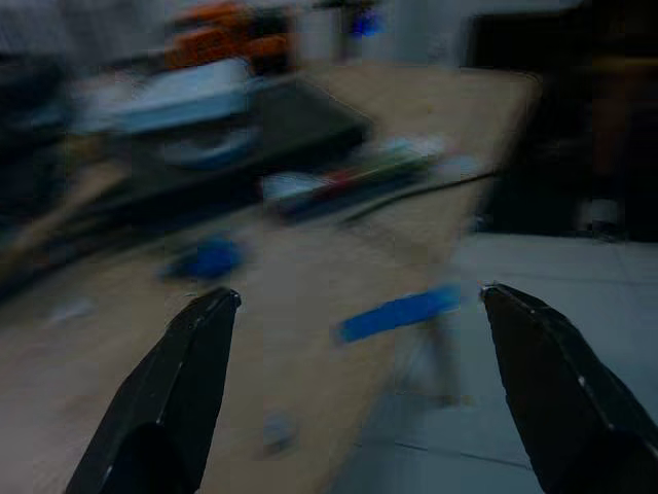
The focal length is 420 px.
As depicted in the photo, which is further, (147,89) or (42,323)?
(147,89)

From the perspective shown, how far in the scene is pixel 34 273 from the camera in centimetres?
33.8

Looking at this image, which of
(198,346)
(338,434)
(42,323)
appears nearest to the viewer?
(198,346)

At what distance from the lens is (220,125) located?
0.364 m

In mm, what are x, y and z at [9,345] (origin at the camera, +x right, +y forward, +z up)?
(-225, 290, -71)

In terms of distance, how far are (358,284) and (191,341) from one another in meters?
0.205

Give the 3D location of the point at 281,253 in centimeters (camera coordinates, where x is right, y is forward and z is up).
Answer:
(-3.9, 31.8, -0.8)

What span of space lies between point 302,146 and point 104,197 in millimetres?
163

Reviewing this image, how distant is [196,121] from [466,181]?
0.783ft

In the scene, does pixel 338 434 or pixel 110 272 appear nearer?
pixel 338 434

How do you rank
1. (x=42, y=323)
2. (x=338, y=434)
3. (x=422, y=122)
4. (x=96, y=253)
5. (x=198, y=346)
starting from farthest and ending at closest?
(x=422, y=122), (x=96, y=253), (x=42, y=323), (x=338, y=434), (x=198, y=346)

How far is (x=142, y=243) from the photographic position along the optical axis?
1.175ft

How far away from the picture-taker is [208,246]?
1.061ft

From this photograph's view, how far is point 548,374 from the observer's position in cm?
8.0

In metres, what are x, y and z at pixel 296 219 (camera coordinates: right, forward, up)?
(-0.030, 0.347, 0.020)

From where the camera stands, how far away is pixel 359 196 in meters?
0.355

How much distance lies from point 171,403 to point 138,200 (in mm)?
295

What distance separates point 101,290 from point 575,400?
1.083 ft

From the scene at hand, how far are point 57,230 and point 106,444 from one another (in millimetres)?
329

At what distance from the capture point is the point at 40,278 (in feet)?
1.121

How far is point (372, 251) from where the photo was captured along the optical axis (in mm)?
303

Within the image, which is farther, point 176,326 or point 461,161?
point 461,161

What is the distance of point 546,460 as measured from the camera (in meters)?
0.078
